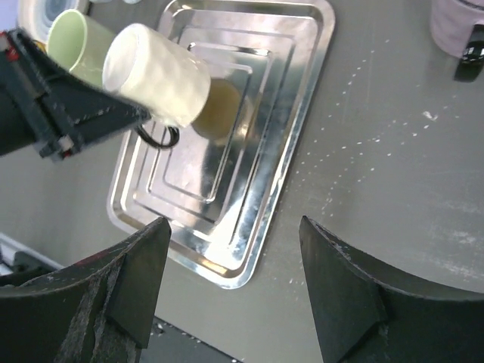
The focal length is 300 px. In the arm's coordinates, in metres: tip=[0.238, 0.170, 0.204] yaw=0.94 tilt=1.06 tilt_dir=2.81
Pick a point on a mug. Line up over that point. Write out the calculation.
Mug: at (155, 72)
Spot straight below the gripper: (318, 220)
Gap right in the image: about -0.120 m
Gap up in the image: about 0.138 m
Image right, in the arm's axes = (cos(yaw), sin(yaw)) = (cos(0.94), sin(0.94)) = (0.590, 0.808)
Image up, in the arm's axes = (-sin(yaw), cos(yaw)) = (-0.808, 0.590)
Move = gap right * image right + gap up * image up = -0.120 * (0.590, 0.808) + 0.138 * (-0.808, 0.590) = (-0.182, -0.016) m
Target = tip + move = (0.238, 0.170) + (-0.182, -0.016) = (0.056, 0.154) m
Distance to move = sqrt((-0.182)^2 + (-0.016)^2) = 0.183 m
Lined up already (within 0.02 m)? 0.183 >= 0.02, so no
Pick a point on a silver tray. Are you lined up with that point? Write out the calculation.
Silver tray: at (257, 91)
Spot straight below the gripper: (318, 220)
Gap right in the image: about -0.069 m
Gap up in the image: about 0.155 m
Image right, in the arm's axes = (cos(yaw), sin(yaw)) = (cos(0.94), sin(0.94)) = (0.590, 0.808)
Image up, in the arm's axes = (-sin(yaw), cos(yaw)) = (-0.808, 0.590)
Move = gap right * image right + gap up * image up = -0.069 * (0.590, 0.808) + 0.155 * (-0.808, 0.590) = (-0.166, 0.036) m
Target = tip + move = (0.238, 0.170) + (-0.166, 0.036) = (0.072, 0.206) m
Distance to move = sqrt((-0.166)^2 + 0.036^2) = 0.170 m
Lined up (within 0.02 m)? 0.170 >= 0.02, so no
